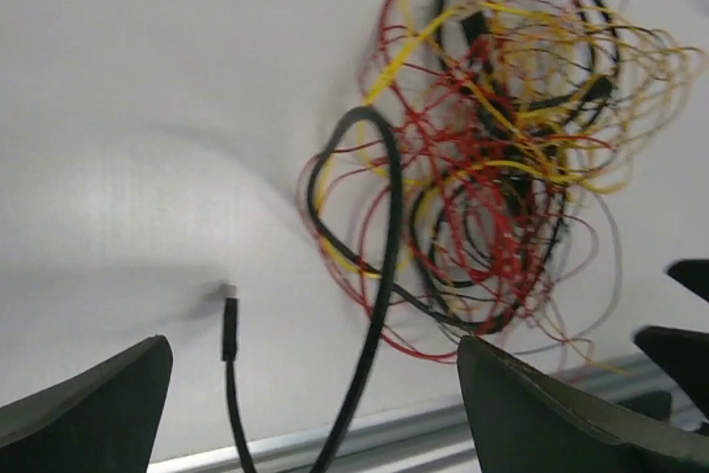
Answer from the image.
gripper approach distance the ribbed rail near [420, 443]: 0.076 m.
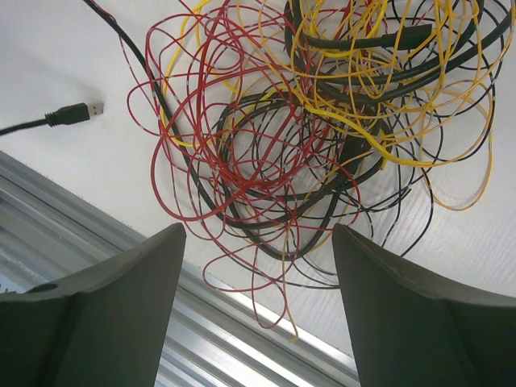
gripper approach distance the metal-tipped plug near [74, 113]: 0.169 m.
